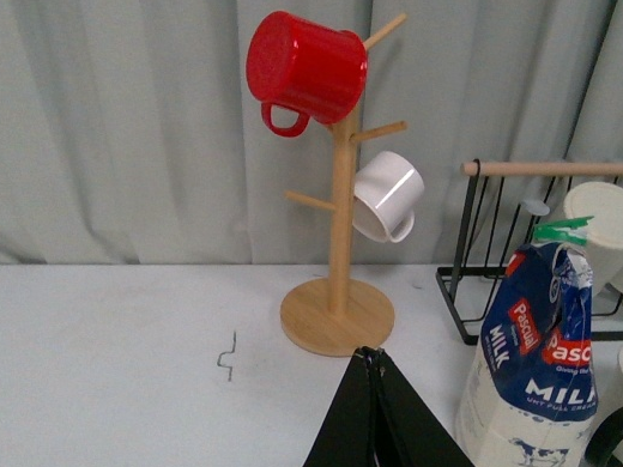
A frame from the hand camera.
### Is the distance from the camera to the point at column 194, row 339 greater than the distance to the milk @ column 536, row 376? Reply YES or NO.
YES.

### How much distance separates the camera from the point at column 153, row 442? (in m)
0.395 meters.

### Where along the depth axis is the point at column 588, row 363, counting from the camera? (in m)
0.256 meters.

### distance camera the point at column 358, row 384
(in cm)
8.4 centimeters.

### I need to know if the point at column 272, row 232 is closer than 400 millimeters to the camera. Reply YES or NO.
NO.

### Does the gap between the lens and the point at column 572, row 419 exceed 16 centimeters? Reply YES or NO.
YES.

